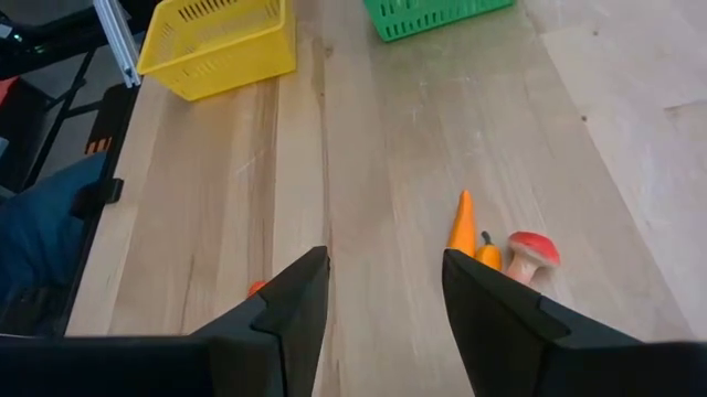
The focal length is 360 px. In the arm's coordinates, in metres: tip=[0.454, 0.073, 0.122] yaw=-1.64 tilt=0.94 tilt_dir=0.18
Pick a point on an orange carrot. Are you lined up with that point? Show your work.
Orange carrot: pixel (462, 221)
Going straight down, the gripper lands at: (441, 334)
Gap right in the image ~ 0.023 m
Gap up in the image ~ 0.066 m
Image right, in the arm's axes = (cos(yaw), sin(yaw)) = (cos(-1.64), sin(-1.64)) = (-0.069, -0.998)
Image up, in the arm's axes = (-sin(yaw), cos(yaw)) = (0.998, -0.069)
Move = gap right * image right + gap up * image up = 0.023 * (-0.069, -0.998) + 0.066 * (0.998, -0.069) = (0.064, -0.028) m
Goal = tip + move = (0.454, 0.073) + (0.064, -0.028) = (0.518, 0.045) m
Length of the move = sqrt(0.064**2 + (-0.028)**2) = 0.070 m
Lined up (within 0.02 m)? 0.070 >= 0.02, so no
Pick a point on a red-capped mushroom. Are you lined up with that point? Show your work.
Red-capped mushroom: pixel (531, 254)
Going straight down, the gripper lands at: (441, 334)
Gap right in the image ~ 0.057 m
Gap up in the image ~ 0.035 m
Image right, in the arm's axes = (cos(yaw), sin(yaw)) = (cos(-1.64), sin(-1.64)) = (-0.069, -0.998)
Image up, in the arm's axes = (-sin(yaw), cos(yaw)) = (0.998, -0.069)
Move = gap right * image right + gap up * image up = 0.057 * (-0.069, -0.998) + 0.035 * (0.998, -0.069) = (0.031, -0.059) m
Goal = tip + move = (0.454, 0.073) + (0.031, -0.059) = (0.485, 0.014) m
Length of the move = sqrt(0.031**2 + (-0.059)**2) = 0.067 m
Lined up (within 0.02 m)? 0.067 >= 0.02, so no
